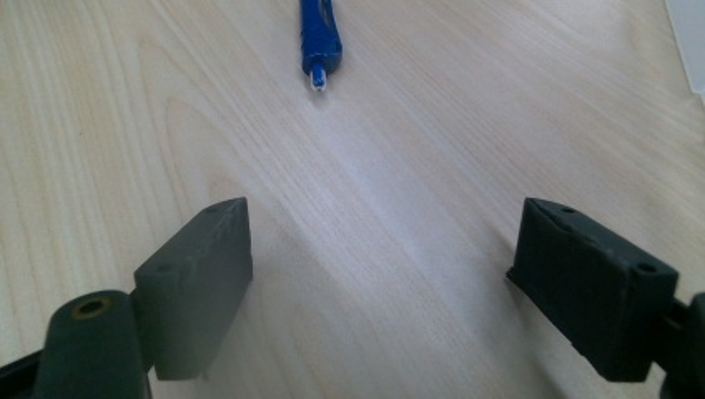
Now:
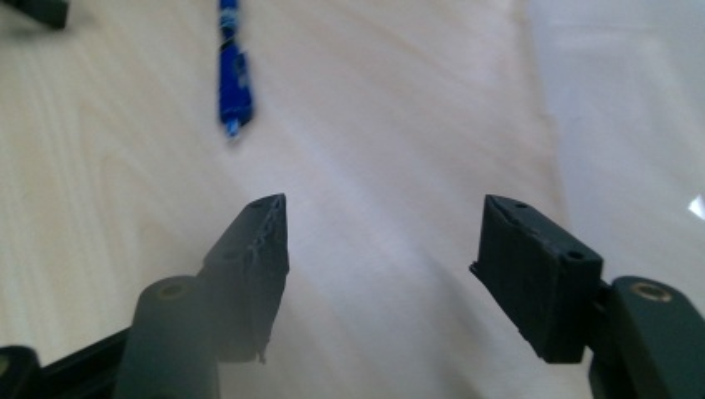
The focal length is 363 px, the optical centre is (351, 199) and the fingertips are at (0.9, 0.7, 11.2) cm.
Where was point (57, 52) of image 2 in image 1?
out of view
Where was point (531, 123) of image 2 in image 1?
[673, 102]
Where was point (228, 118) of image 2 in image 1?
[313, 66]
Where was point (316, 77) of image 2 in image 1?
[412, 28]
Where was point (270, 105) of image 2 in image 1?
[359, 55]
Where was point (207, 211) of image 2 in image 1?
[289, 169]
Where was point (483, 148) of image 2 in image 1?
[615, 126]
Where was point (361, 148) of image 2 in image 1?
[468, 114]
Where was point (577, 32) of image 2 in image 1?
out of view
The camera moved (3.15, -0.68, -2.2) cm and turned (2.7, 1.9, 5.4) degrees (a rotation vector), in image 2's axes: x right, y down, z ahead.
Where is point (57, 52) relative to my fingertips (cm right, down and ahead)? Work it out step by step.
Match in image 1: out of view, so can't triangulate
Depth ≈ 19.9 cm
Right of the camera ≈ -16.3 cm
Down from the camera ≈ -8.1 cm
From the fingertips = (right, down, depth) - fingertips = (-16.3, -8.1, 19.9) - (0.9, 0.7, 11.2) = (-17.2, -8.8, 8.7) cm
If I closed now, would that point be between the fingertips? no
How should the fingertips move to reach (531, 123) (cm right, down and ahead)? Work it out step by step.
Match in image 1: (673, 102)
Lens distortion: small
With the camera's turn undone = (673, 102) rotated by (-2.7, -1.9, -5.4) degrees = (639, 95)
Parallax in x = 639 - 531 = 108 px
Pixels from centre = 639 - 351 = 288 px
Depth = (focal length · move right - pixels from centre · move ahead) / parallax = (363 · 3.15 - 288 · (-2.2)) / 108 = (1143.45 - (-633.6)) / 108 = 1777.05 / 108 = 16.5 cm
Right of the camera = (x - centre x) · depth / focal length = (531 - 351) · 16.5 / 363 = 8.2 cm
Down from the camera = (y - centre y) · depth / focal length = (123 - 199) · 16.5 / 363 = -3.5 cm
From the fingertips = (right, down, depth) - fingertips = (8.2, -3.5, 16.5) - (0.9, 0.7, 11.2) = (7.3, -4.2, 5.3) cm
If I closed now, would that point be between the fingertips? no
